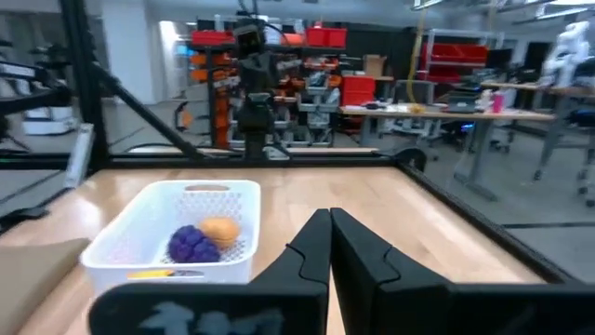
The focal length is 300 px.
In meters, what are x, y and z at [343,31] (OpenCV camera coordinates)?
(0.312, -0.958, 2.098)

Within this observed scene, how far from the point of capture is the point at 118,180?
63.6 centimetres

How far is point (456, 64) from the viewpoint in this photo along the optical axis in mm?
3813

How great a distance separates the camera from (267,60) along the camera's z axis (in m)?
0.543

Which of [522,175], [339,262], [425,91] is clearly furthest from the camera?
[522,175]

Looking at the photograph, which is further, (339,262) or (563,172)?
(563,172)

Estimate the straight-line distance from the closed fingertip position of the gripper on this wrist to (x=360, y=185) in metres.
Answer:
0.556

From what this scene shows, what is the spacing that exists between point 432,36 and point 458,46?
349 mm

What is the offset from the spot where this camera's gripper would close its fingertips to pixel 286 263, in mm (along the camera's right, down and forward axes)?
(-13, 2, -45)

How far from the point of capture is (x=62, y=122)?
3.422 meters

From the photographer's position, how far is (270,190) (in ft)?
2.009

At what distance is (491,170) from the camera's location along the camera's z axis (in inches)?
130.99

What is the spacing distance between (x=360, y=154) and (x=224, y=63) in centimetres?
193.6

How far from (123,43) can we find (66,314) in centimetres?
507.9

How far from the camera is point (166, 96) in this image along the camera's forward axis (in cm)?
471.1

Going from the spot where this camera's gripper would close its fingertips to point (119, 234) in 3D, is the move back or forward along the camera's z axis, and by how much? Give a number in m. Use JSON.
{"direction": "forward", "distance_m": 0.207}

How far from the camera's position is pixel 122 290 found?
3.4 cm

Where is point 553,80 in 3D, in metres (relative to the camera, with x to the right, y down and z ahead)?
(2.536, -0.874, 2.971)

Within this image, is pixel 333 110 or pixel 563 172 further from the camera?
pixel 563 172

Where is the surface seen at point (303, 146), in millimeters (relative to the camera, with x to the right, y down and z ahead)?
(35, -163, 2261)

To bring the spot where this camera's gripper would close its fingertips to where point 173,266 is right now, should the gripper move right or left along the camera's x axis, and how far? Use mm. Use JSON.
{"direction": "left", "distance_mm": 115}

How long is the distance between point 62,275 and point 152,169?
378 mm

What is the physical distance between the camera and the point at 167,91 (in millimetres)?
4697

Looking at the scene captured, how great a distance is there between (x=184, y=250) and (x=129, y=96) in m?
0.462

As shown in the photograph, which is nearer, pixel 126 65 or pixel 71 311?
pixel 71 311

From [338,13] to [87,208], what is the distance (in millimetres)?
4241

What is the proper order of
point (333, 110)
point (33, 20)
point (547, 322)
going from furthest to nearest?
point (33, 20)
point (333, 110)
point (547, 322)
